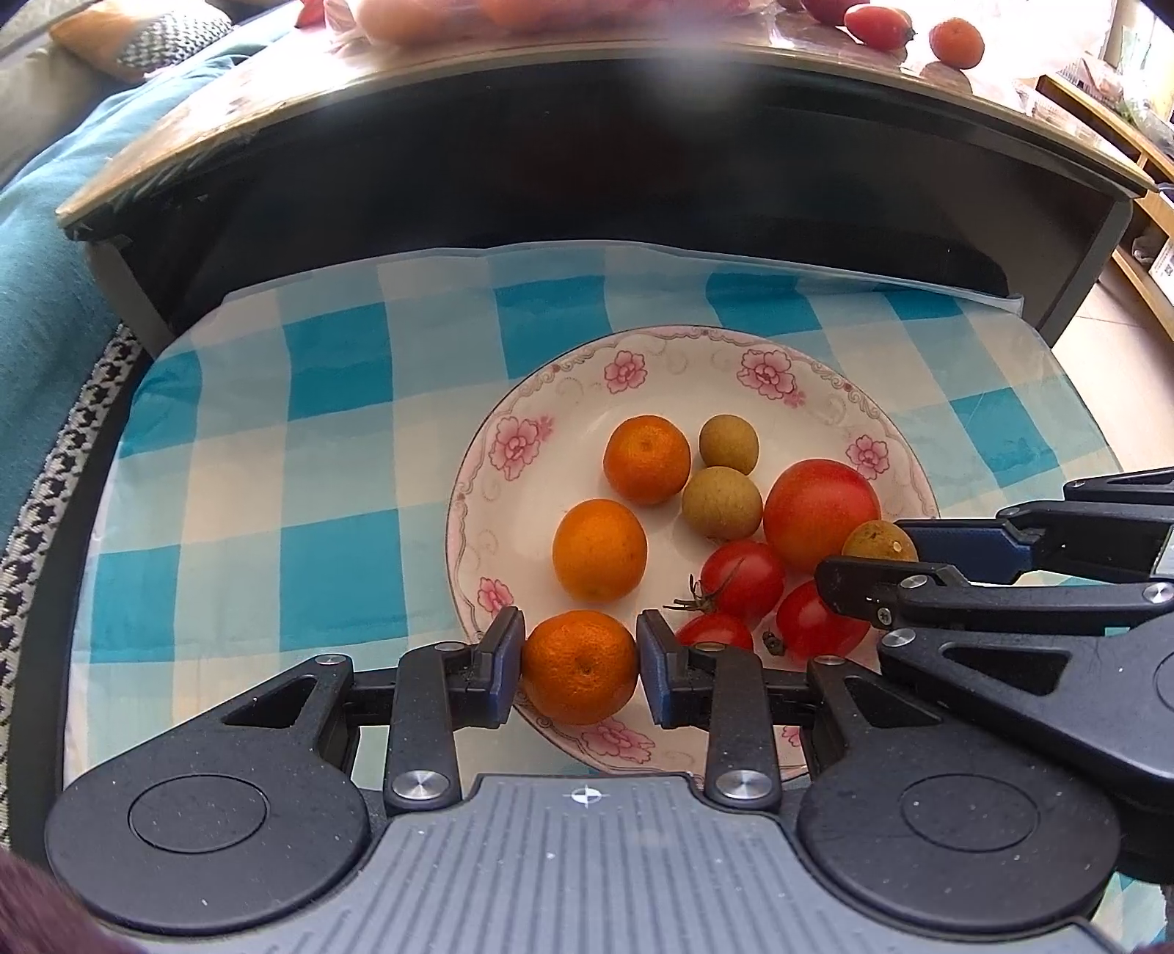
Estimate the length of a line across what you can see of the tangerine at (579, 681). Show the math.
Actual size ≈ 3.2 cm
Opposite edges: (579, 610), (579, 726)
Apparent size = 726 - 610 = 116 px
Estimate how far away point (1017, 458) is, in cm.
22.7
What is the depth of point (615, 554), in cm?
18.2
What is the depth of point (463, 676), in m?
0.11
